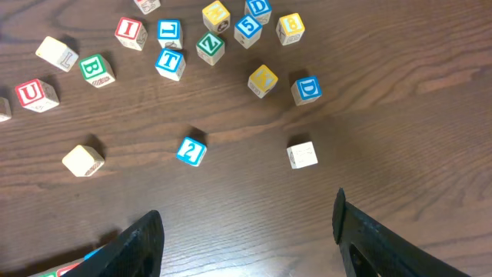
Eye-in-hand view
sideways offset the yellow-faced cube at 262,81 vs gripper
2.4 cm right

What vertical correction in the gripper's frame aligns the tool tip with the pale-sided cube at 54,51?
3.9 cm up

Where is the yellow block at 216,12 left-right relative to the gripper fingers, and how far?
4.1 cm left

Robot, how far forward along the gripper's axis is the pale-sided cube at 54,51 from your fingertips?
27.6 cm

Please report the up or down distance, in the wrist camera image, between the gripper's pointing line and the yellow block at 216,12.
8.6 cm up

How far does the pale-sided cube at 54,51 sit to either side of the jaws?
25.6 cm left

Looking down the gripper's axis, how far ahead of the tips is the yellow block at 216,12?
32.7 cm

